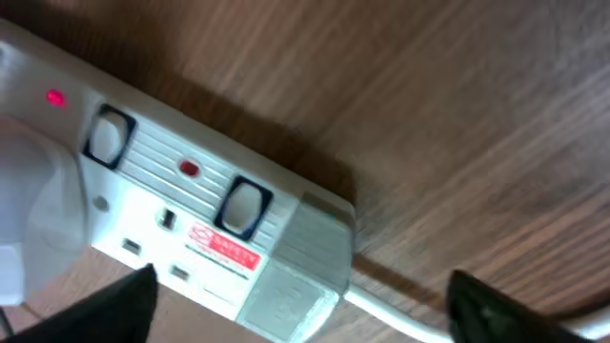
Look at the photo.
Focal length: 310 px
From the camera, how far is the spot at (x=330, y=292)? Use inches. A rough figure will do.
~4 in
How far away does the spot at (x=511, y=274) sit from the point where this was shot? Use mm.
~122 mm
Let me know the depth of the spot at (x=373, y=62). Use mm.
~101 mm
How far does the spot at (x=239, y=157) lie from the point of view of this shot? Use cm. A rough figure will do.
~11 cm
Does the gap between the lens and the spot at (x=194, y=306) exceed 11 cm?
yep
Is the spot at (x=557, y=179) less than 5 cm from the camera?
nope
